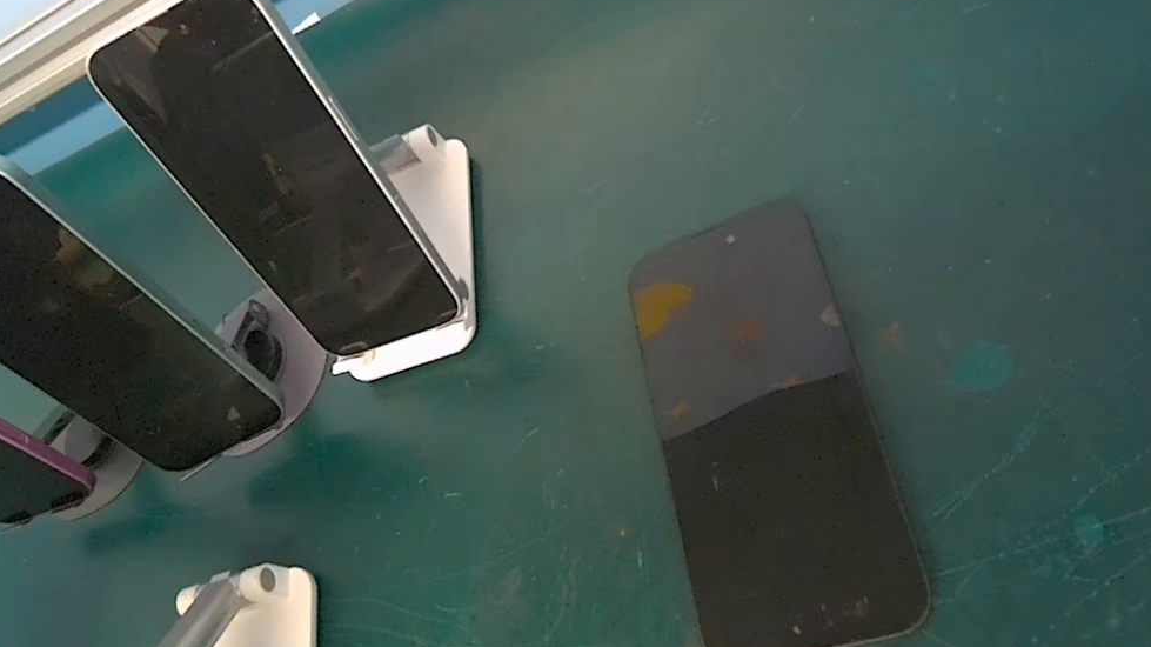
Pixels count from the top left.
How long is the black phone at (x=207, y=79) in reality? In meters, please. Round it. 0.14
